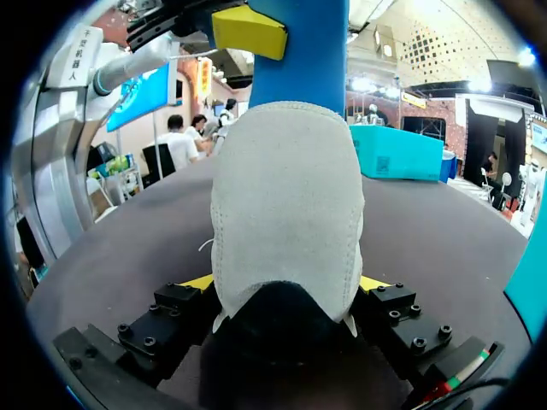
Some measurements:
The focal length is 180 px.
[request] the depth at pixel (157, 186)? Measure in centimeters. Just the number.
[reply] 42.4
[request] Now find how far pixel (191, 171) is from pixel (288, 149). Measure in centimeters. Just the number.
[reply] 62.9
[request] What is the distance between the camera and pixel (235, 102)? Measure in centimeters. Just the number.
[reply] 282.7
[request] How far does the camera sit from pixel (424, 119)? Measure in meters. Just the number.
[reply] 4.317
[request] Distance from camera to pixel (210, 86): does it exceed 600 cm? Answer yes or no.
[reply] no
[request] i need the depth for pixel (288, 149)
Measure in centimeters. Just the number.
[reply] 6.4
